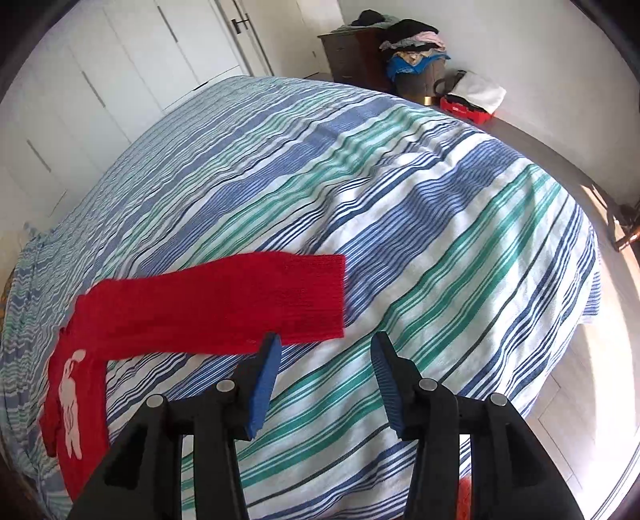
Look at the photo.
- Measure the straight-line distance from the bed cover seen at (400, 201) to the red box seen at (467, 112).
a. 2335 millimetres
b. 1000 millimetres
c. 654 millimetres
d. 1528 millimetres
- d.
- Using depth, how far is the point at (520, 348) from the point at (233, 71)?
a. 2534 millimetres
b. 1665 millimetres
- a.
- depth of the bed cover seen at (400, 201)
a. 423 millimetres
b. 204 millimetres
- b.
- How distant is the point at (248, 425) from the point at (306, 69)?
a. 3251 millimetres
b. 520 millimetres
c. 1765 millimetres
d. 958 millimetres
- a.
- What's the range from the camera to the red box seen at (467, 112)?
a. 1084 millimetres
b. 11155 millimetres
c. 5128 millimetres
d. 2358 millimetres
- a.
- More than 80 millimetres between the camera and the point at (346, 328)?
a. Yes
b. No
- a.
